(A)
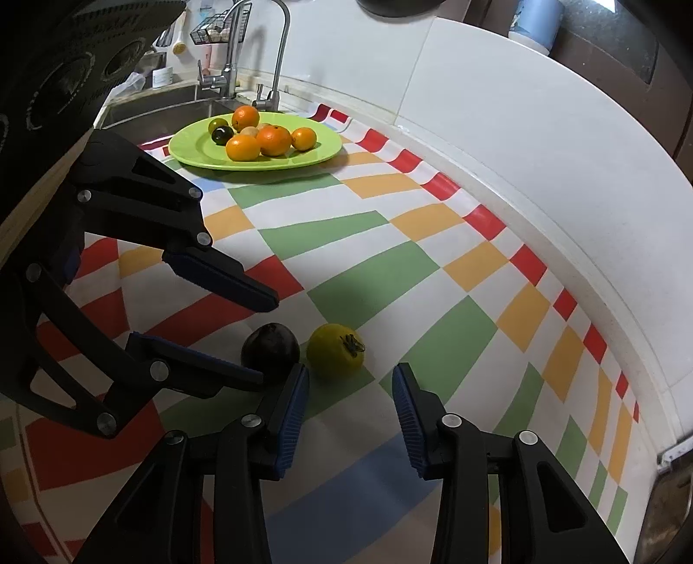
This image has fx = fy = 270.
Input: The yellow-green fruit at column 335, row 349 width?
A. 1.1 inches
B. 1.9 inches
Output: A. 1.1 inches
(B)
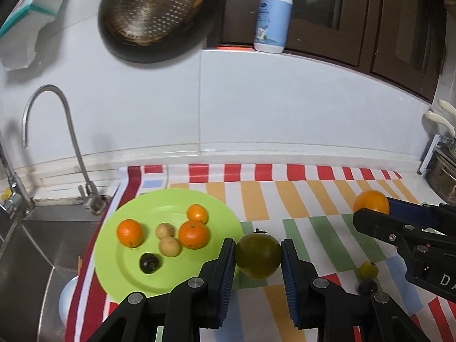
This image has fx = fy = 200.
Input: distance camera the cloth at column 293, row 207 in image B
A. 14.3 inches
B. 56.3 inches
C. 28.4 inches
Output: A. 14.3 inches
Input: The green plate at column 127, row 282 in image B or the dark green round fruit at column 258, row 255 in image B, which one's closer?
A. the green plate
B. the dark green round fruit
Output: B. the dark green round fruit
